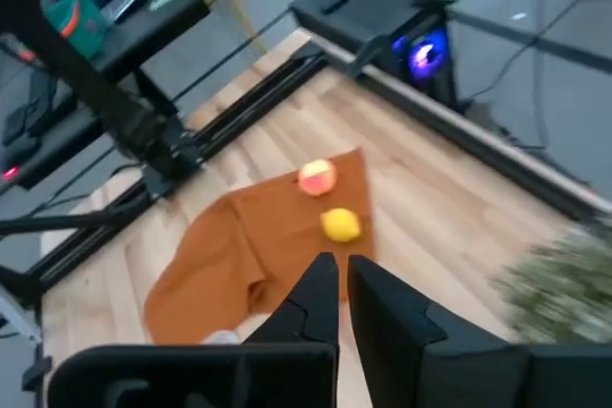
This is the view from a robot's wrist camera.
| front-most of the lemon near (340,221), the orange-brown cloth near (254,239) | lemon |
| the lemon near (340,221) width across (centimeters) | 4.4 |
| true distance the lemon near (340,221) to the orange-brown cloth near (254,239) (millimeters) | 149 |
